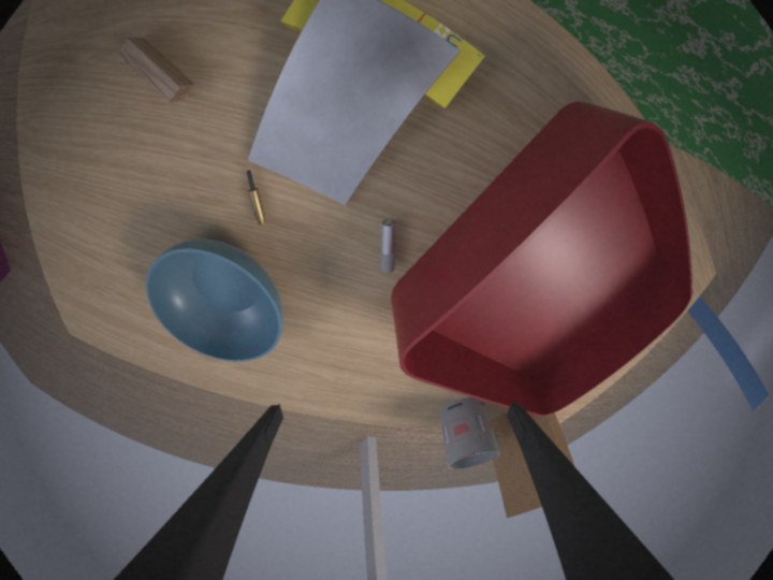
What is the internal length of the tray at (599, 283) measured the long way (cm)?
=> 34.4
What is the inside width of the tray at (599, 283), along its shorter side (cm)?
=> 30.2
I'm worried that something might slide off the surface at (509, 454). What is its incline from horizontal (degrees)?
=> 90
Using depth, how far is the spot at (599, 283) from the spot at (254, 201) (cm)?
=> 42.4
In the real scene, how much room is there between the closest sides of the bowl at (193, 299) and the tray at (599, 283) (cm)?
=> 10.9
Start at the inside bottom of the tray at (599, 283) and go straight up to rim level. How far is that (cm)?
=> 8.1
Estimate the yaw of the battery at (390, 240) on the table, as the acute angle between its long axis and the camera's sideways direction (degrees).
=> 88
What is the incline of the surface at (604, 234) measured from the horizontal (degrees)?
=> 0
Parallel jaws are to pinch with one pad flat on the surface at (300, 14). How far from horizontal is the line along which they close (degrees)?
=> 90
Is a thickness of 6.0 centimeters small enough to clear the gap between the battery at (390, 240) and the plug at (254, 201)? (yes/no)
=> yes
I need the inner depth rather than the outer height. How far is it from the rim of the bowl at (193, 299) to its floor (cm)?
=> 4.7
